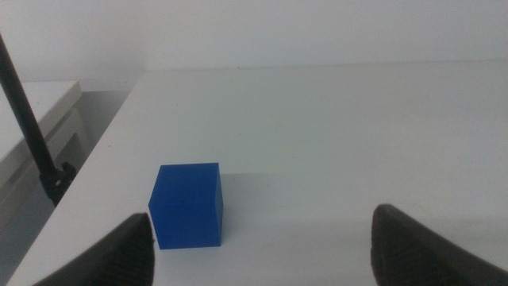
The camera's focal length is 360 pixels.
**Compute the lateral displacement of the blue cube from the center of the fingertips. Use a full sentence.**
The left/right gap between the gripper fingers and the blue cube measures 5.4 cm left.

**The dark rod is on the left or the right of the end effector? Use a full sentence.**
In this image, the dark rod sits on the gripper's left.

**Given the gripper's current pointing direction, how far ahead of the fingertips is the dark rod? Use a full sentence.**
Counting only the direction the gripper points, the dark rod is ahead of the jaw tips by 27.7 cm.

